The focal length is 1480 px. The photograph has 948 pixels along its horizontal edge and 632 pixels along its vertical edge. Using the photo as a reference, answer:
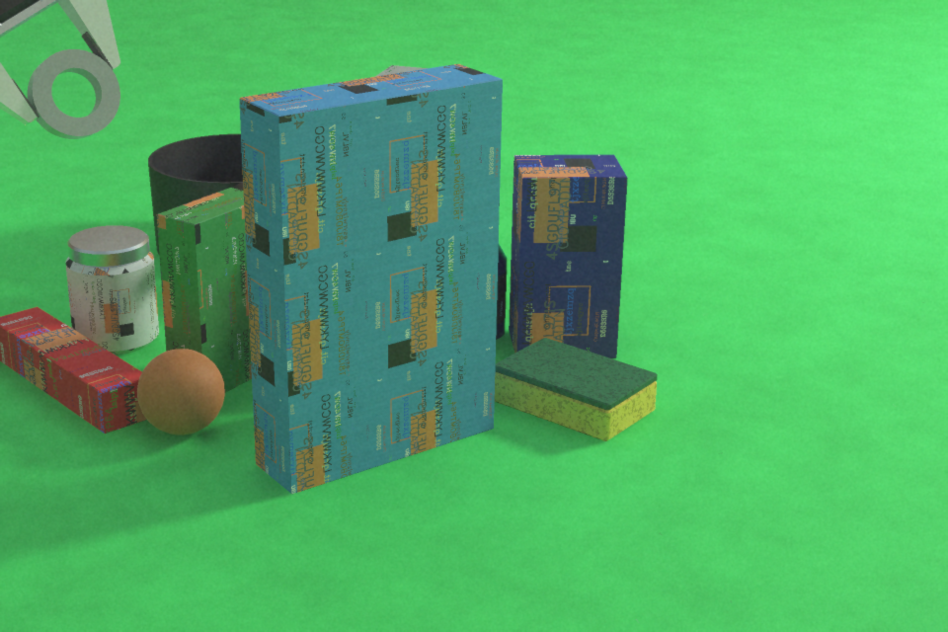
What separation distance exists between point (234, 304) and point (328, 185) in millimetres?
239

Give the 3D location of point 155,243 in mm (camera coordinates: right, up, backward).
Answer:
(-332, 76, -1549)

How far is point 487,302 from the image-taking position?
44.42 inches

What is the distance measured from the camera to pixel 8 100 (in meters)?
0.939

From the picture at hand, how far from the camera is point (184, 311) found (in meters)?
1.188

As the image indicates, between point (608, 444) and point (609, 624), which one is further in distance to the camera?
point (608, 444)

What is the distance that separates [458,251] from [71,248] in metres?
0.372

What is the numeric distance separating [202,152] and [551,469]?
25.50 inches

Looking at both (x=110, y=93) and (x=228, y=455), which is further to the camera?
(x=228, y=455)

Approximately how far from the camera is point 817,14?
8.863 feet

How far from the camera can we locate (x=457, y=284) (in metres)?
1.105

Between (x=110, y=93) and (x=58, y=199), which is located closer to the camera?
(x=110, y=93)

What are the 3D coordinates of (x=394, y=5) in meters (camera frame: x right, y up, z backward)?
(-0.145, 0.566, -2.706)

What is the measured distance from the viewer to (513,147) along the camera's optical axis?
6.206 feet

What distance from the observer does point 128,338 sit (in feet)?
4.218

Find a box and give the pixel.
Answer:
(370, 268)

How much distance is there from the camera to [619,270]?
127.2 centimetres

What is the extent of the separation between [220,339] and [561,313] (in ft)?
0.959
